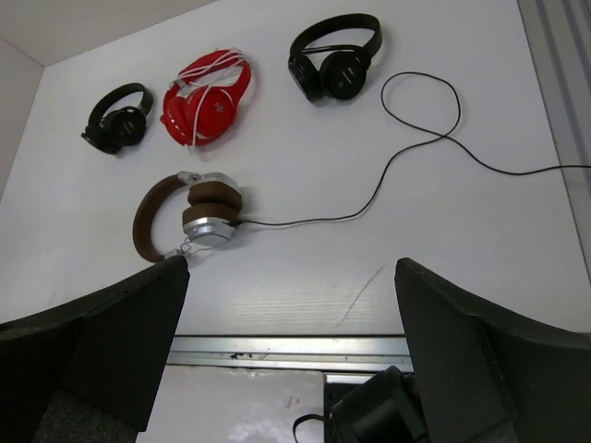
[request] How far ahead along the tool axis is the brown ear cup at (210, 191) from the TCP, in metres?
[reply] approx. 0.283 metres
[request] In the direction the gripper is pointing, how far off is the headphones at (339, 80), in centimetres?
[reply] approx. 41.8 centimetres
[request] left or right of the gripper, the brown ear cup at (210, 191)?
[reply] left
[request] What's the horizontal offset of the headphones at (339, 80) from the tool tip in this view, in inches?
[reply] 2.2 inches to the right
